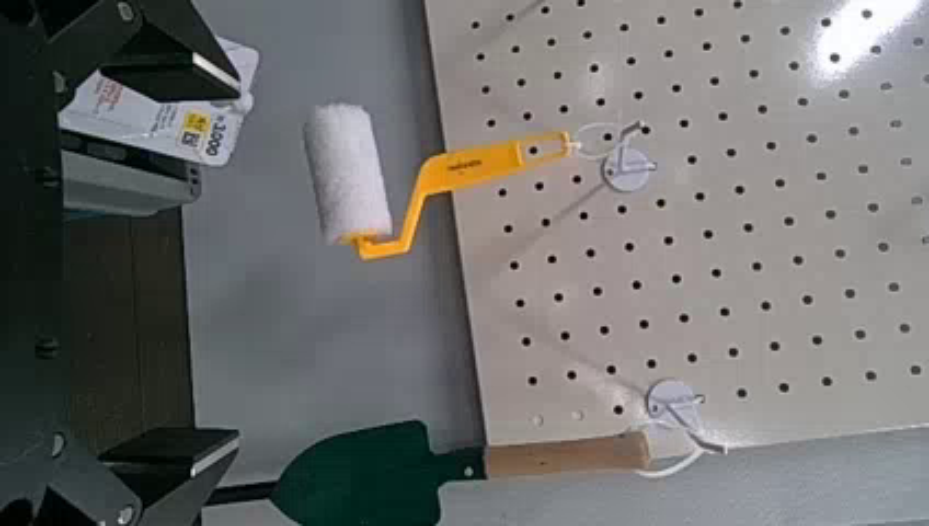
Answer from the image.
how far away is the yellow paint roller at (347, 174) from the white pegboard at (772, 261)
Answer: roughly 303 mm
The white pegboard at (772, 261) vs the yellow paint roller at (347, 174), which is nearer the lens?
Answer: the yellow paint roller
